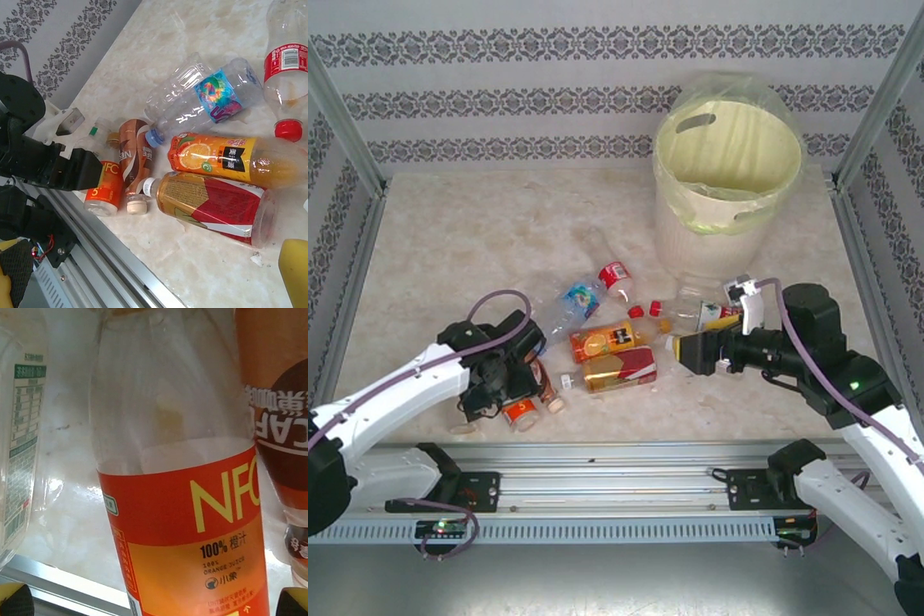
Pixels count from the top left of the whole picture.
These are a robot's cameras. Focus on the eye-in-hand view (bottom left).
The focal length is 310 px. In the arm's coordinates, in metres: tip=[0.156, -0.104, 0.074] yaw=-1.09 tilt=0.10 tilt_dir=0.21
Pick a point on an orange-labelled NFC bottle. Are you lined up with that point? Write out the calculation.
Orange-labelled NFC bottle: pixel (180, 533)
Spot straight below the gripper: (153, 585)
Error right in the image: about 0.008 m
Error up in the image: about 0.020 m
Image right, in the arm's axes = (cos(yaw), sin(yaw)) = (cos(-1.09), sin(-1.09)) = (0.462, -0.887)
Image up, in the arm's axes = (-sin(yaw), cos(yaw)) = (0.887, 0.462)
Move = error right * image right + error up * image up = 0.008 * (0.462, -0.887) + 0.020 * (0.887, 0.462) = (0.021, 0.002) m
Goal = tip + move = (0.156, -0.104) + (0.021, 0.002) = (0.177, -0.102) m
Distance to move = sqrt(0.021^2 + 0.002^2) = 0.021 m
Lined up (within 0.02 m)? 0.021 >= 0.02, so no
